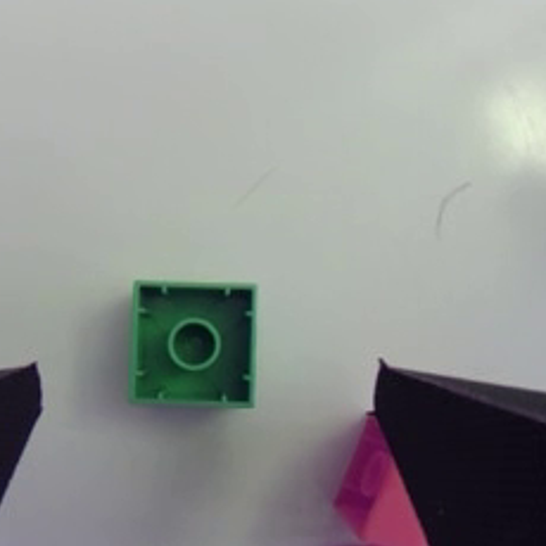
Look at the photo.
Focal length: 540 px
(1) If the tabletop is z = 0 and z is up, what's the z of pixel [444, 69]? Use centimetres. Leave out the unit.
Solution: 0.0
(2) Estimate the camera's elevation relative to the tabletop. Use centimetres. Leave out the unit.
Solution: 15.8
